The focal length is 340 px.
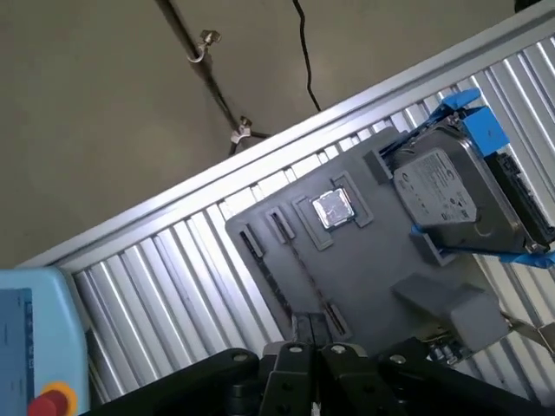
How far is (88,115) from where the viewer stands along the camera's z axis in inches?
45.55

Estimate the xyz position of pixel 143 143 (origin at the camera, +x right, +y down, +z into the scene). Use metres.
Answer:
(-0.451, -0.228, 1.144)

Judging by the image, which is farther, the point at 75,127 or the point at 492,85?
the point at 75,127

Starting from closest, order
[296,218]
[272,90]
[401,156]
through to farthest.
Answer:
[401,156] → [296,218] → [272,90]

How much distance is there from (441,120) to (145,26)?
4.106 ft

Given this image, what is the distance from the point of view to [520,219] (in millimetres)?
206

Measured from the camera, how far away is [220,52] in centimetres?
115.4

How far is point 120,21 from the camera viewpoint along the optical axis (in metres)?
1.18

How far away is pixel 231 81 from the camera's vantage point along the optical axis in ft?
3.76

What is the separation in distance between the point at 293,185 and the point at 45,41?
51.07 inches

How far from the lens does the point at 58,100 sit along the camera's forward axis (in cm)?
116.4

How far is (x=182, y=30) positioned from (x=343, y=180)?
0.25 metres

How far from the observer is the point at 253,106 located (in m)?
1.14

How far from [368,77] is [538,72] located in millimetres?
833

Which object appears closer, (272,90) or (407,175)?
(407,175)

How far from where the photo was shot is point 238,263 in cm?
35.8

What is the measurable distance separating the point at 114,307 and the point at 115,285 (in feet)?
0.07

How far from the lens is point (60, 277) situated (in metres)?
0.32

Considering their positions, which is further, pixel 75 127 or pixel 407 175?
pixel 75 127

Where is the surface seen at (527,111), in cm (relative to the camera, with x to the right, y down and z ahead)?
(26.6, -10.7, 36.1)

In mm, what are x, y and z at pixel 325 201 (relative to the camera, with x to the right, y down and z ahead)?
(47, -10, 341)

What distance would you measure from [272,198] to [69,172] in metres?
1.06

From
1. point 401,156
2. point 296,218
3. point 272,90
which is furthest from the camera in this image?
point 272,90
